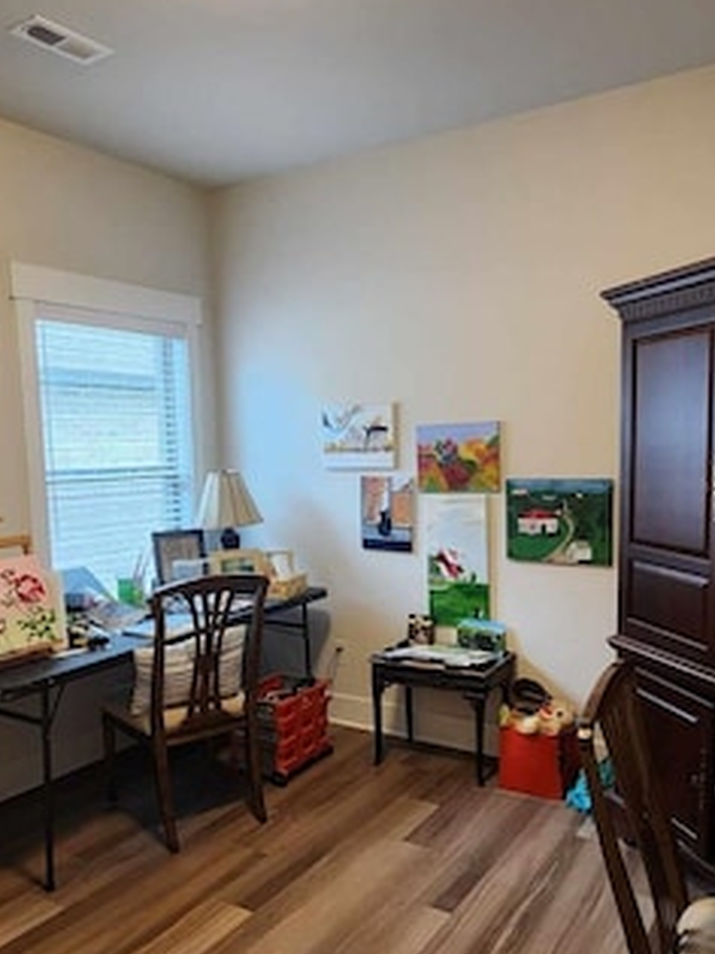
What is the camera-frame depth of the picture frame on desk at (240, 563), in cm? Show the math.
Opposite edges: (209, 559), (272, 564)
Physical span across the line of sight ~ 28.7 cm
Span in pixels = sqrt((272 - 209)**2 + (564 - 559)**2) = 63 px
Focal length ~ 800 px
Distance from the camera = focal length * physical span / span in pixels = 800 * 28.7 / 63 = 364.4 cm
